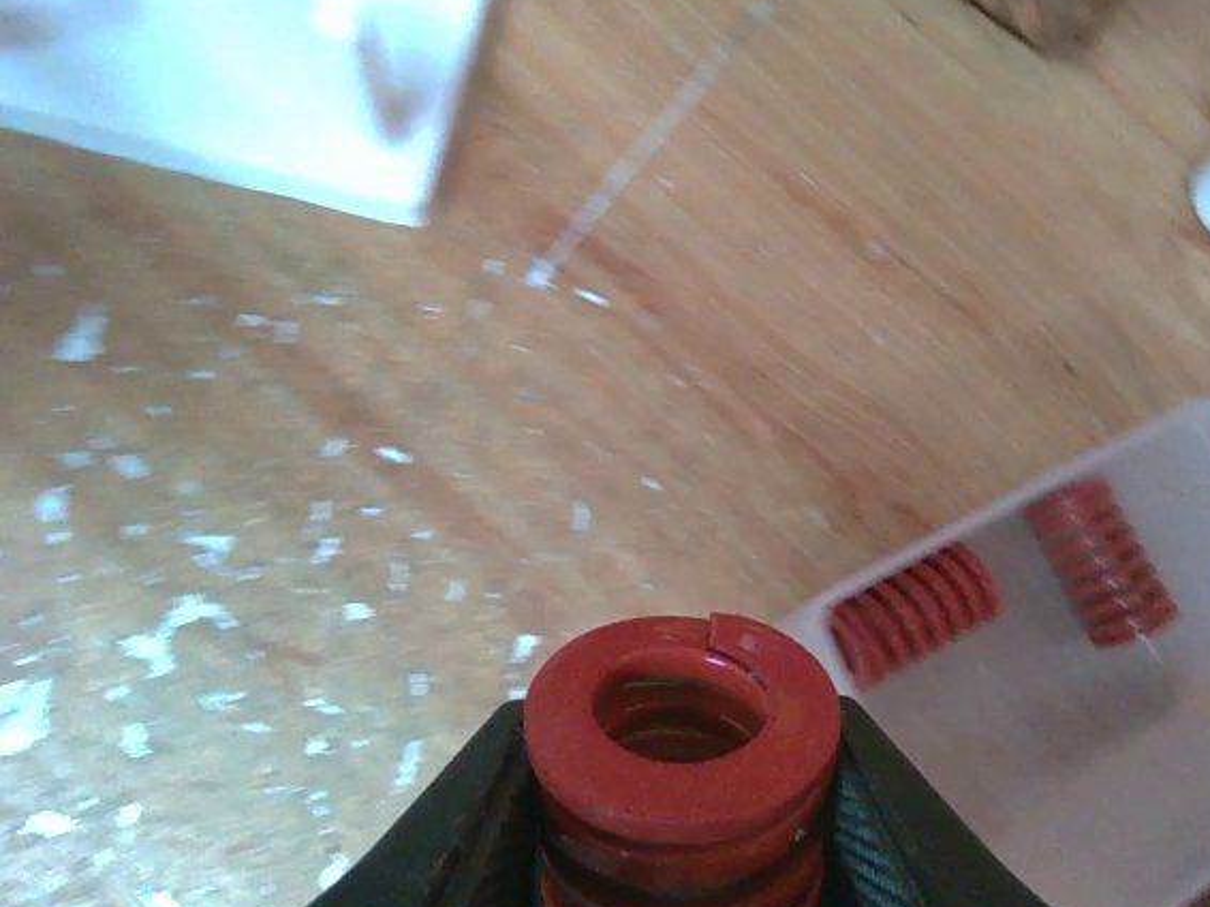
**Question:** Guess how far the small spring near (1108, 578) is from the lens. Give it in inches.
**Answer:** 10.7 inches.

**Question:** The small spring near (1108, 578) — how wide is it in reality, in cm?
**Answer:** 2.9 centimetres.

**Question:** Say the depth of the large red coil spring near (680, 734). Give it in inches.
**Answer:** 3.4 inches.

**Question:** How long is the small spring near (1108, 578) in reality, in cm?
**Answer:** 5.3 centimetres.

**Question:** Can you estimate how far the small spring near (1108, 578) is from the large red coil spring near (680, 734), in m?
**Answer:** 0.232 metres.

